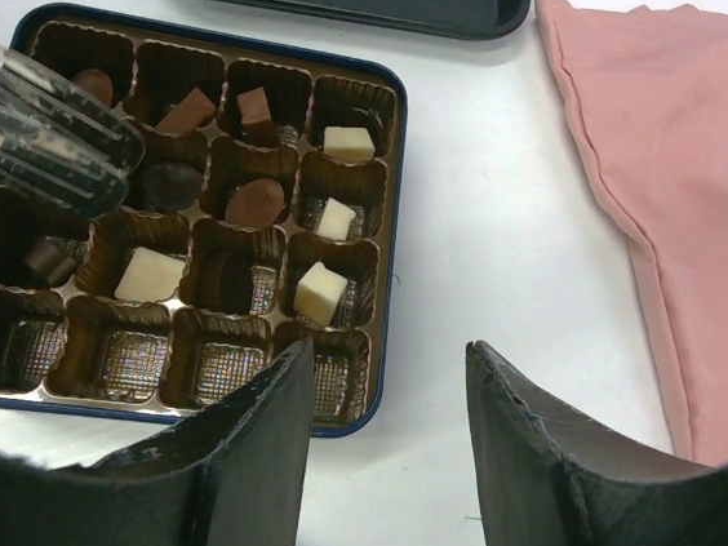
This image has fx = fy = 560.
**Please tell me the depth of the surface at 234,143 as seen from the camera. In cm, please.**
27

**how far away is the surface at 214,226 from the camera in this shot
In cm, please.**
26

**What's the camera's distance to the surface at 594,107, in cm?**
33

**From the camera, how far is the surface at 143,62, in cm?**
28

**How far does the camera sit from the surface at 715,133, in cm?**
34

**Please tell me the depth of the surface at 589,159 as seen from the camera. In cm, please.**
33

**distance camera the surface at 568,164
In cm, please.**
35

**If I drew a straight line from the surface at 143,62 to the surface at 715,133, how long would it be, in cm?**
33

